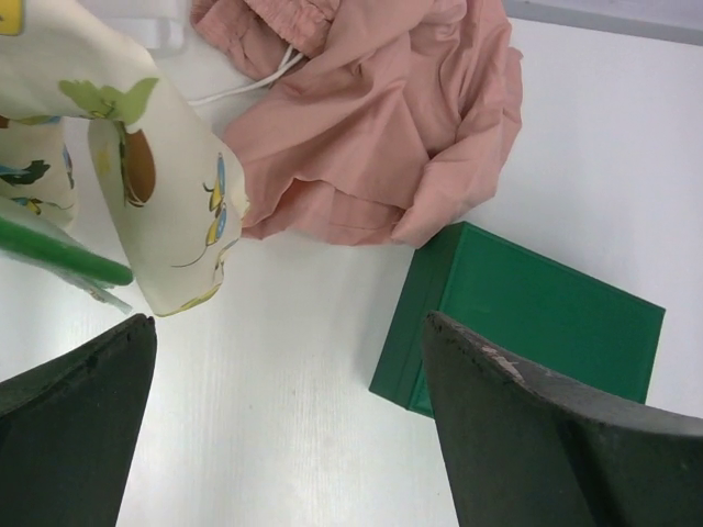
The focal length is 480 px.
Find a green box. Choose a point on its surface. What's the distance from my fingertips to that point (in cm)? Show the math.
Where the fingertips would meet: pixel (286, 324), depth ≈ 14.9 cm
Green box: pixel (555, 315), depth ≈ 42.4 cm
Ahead = object depth − fingertip depth = 42.4 − 14.9 = 27.5 cm
Right of the fingertips ≈ 23.7 cm
Down from the fingertips ≈ 2.7 cm
Total distance = √(ahead² + right² + down²) = √(27.5² + 23.7² + 2.7²) = 36.4 cm
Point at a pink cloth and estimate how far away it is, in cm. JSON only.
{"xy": [371, 145], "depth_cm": 44.1}
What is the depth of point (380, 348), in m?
0.480
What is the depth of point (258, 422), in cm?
44.7
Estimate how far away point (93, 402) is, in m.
0.102
